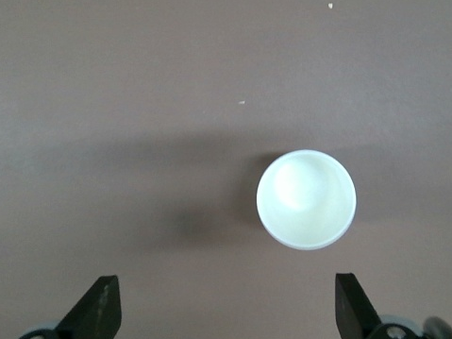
Measured at the fingertips, my distance to the cup at (307, 199) is 19.3 cm.
